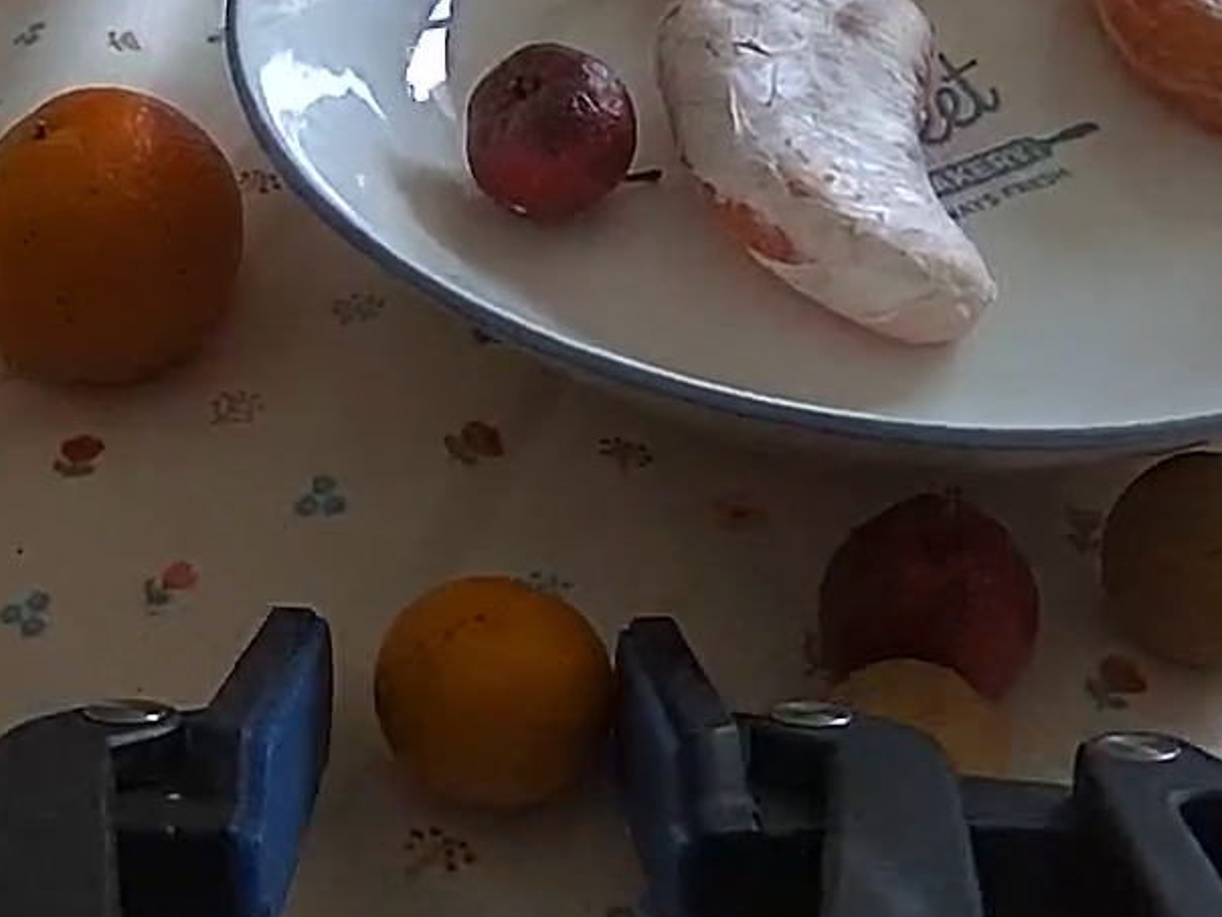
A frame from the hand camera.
Someone named the side of the tan round fruit @ (1214, 559) that the big orange @ (102, 235) is on and got it wrong. Which side did they name, right or left?
right
Which way would you flick the tan round fruit @ (1214, 559), right or left from the camera's view, to widen its gap to the big orange @ (102, 235)?
right
